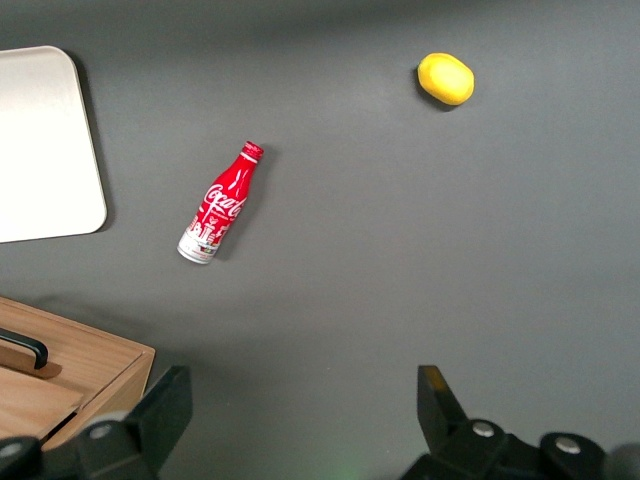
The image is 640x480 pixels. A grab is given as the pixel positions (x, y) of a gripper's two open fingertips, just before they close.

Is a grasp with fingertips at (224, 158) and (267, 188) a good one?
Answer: No

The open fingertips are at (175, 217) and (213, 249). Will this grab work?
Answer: No

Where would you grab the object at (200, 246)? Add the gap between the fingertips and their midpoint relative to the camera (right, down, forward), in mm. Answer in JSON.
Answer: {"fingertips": [[204, 189], [246, 215]], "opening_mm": 72, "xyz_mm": [-147, -56, 570]}

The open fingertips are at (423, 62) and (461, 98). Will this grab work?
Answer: No

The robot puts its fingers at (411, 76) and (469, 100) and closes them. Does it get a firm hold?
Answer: Yes

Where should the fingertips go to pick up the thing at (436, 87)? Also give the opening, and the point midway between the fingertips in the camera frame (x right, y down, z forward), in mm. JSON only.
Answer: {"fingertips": [[429, 104], [458, 56]], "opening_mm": 75, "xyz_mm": [171, -229, 548]}

